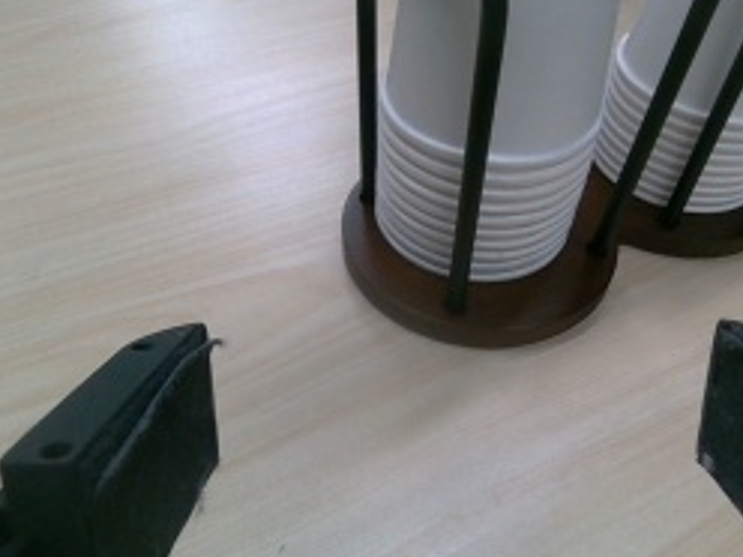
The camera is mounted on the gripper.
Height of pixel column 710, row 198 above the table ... 2.1 centimetres.
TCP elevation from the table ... 8.9 centimetres.
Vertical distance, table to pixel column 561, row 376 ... 0.0 centimetres.
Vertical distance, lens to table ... 17.9 centimetres.
